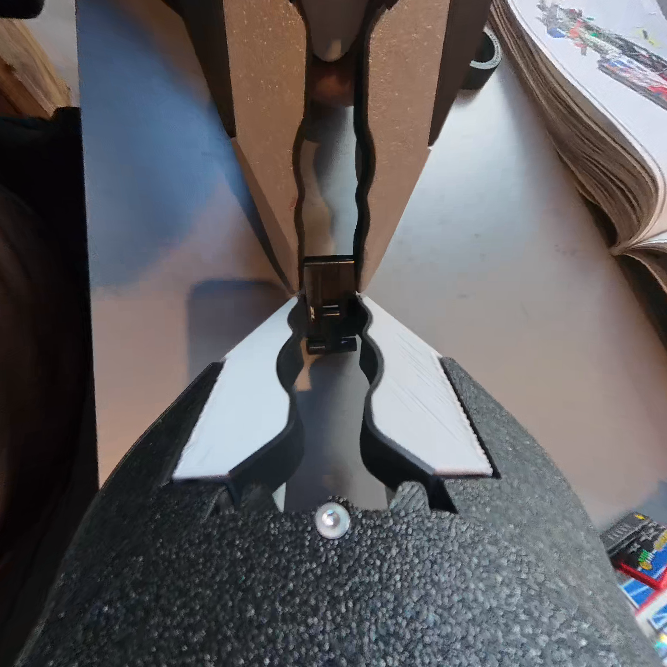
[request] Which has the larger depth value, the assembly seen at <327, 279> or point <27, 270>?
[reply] Point <27, 270> is deeper.
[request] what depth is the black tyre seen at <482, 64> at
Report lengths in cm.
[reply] 19.3 cm or so.
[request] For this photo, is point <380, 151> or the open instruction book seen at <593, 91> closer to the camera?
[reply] It's point <380, 151>.
